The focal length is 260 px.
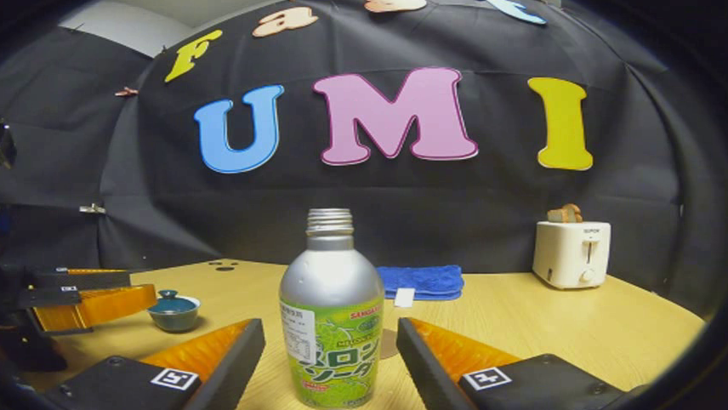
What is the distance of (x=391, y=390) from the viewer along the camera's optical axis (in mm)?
171

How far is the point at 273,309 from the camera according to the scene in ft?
1.237

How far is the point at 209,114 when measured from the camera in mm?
641

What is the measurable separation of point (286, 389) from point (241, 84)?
80.6 centimetres

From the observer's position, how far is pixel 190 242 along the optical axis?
73.8 cm

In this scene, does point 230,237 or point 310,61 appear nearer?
point 310,61

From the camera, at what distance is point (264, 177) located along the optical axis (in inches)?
26.19

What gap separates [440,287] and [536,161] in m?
0.436

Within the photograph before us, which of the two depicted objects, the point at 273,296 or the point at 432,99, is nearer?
the point at 273,296

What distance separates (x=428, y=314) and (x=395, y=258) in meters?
0.282

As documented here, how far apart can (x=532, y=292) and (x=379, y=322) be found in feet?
1.439

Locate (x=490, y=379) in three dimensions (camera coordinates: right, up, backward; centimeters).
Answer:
(5.0, -6.8, -6.1)

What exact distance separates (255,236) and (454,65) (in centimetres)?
79.5

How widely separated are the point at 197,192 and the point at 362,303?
2.589ft

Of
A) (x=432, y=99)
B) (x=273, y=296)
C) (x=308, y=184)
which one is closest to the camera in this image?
(x=273, y=296)

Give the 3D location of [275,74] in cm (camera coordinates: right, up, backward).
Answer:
(-22.4, 42.7, -59.3)

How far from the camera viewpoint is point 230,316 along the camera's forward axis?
0.325m

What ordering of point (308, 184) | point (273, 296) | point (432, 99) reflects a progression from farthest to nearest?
point (308, 184), point (432, 99), point (273, 296)

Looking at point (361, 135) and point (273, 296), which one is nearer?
point (273, 296)

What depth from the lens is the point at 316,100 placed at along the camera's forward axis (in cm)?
59.3

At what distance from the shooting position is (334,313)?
0.442ft

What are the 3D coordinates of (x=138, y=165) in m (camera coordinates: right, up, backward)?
(-0.712, 0.185, -0.568)

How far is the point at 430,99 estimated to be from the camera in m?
0.547
